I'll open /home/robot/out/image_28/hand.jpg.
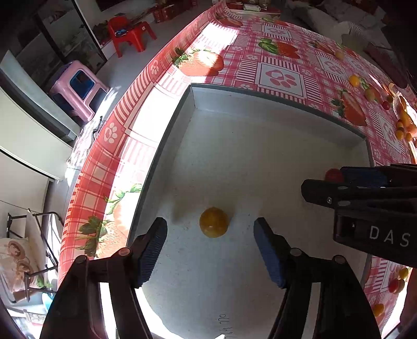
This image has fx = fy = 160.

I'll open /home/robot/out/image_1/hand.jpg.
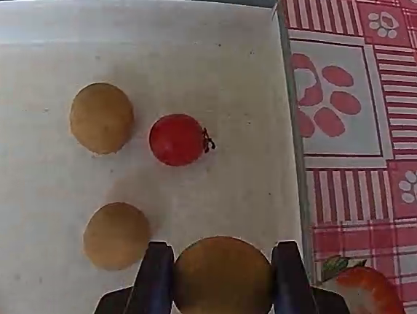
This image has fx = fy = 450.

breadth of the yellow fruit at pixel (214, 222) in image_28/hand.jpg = 2.3 centimetres
